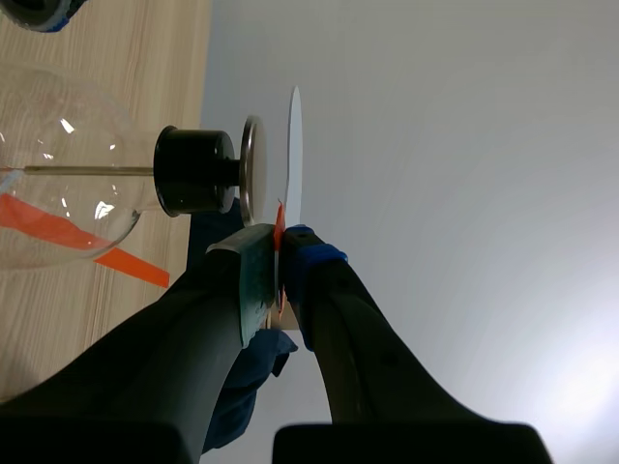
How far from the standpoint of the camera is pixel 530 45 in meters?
0.90

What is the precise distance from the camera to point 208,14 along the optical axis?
0.66 metres

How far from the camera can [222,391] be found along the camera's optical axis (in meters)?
0.56

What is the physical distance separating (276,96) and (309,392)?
103.7cm

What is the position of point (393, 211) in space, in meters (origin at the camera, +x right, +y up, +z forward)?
(0.220, 0.053, 1.077)

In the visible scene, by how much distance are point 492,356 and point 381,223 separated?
641 millimetres

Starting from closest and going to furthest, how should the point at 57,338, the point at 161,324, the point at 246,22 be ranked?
the point at 161,324 < the point at 57,338 < the point at 246,22

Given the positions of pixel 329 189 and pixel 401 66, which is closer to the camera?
pixel 401 66

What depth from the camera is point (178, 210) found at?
0.16m

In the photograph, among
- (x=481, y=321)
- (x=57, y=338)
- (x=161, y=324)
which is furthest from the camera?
(x=481, y=321)

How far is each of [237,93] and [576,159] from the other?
919mm

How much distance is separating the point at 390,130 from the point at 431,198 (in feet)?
0.75

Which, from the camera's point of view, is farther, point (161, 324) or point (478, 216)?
point (478, 216)

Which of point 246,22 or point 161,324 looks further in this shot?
point 246,22

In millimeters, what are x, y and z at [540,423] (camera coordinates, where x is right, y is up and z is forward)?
(863, -747, 1435)

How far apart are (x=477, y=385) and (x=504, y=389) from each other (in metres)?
0.10

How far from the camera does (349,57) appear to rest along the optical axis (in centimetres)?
91.3

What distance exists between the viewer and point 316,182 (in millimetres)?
1045

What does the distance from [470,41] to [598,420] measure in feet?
4.79

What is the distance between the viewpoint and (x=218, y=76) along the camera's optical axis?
3.064 feet

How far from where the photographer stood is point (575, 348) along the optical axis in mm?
1252

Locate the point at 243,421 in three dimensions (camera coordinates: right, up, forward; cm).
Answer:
(-12.3, -32.7, 64.0)

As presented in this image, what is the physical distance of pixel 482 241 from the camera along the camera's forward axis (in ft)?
3.64
